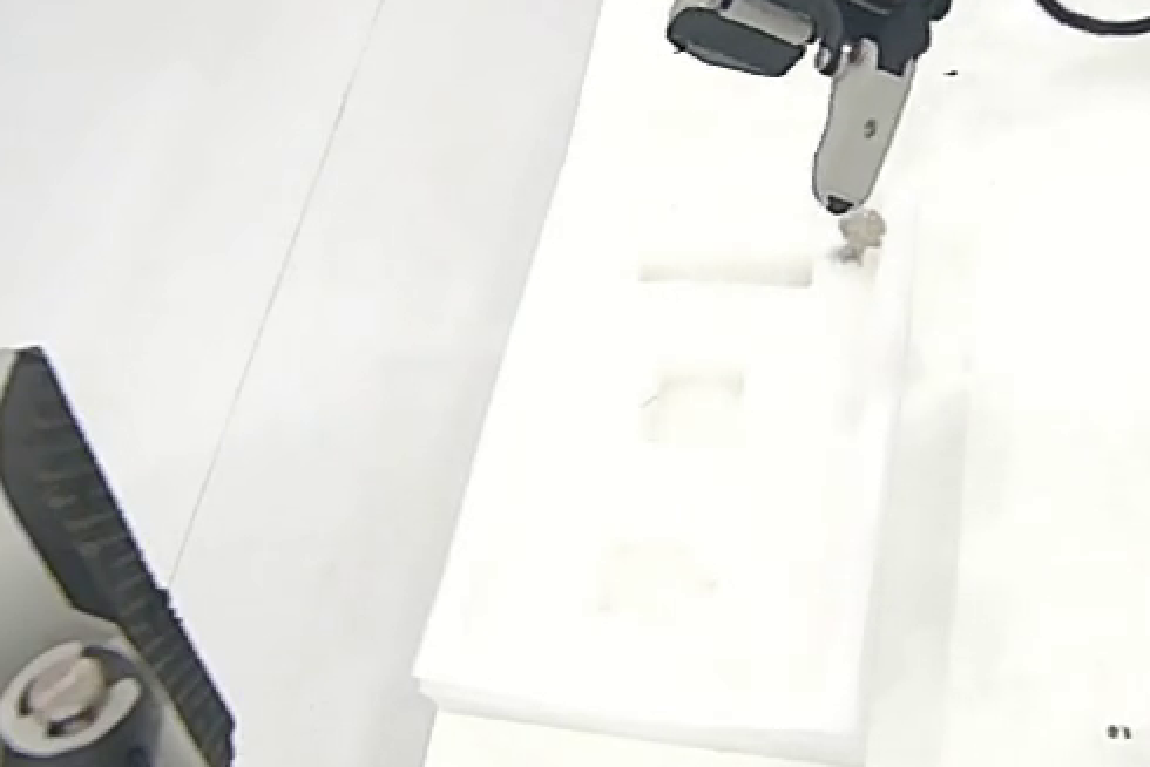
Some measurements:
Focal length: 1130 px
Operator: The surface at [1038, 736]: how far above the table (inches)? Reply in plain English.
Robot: The surface at [1038, 736] is 0.0 in above the table.
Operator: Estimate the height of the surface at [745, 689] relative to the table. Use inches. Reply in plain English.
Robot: The surface at [745, 689] is 1.4 in above the table.
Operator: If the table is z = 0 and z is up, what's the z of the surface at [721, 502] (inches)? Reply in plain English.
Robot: Relative to the table, the height of the surface at [721, 502] is 1.2 in.
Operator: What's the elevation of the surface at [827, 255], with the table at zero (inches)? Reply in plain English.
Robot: Relative to the table, the height of the surface at [827, 255] is 1.2 in.
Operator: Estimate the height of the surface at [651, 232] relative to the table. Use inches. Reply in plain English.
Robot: The surface at [651, 232] is 1.3 in above the table.
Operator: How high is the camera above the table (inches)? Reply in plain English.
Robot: The camera is 19.5 in above the table.
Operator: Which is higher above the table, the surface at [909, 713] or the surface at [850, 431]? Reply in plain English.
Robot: The one that's higher is the surface at [850, 431].
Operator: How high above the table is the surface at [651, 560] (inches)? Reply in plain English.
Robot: Relative to the table, the height of the surface at [651, 560] is 1.1 in.
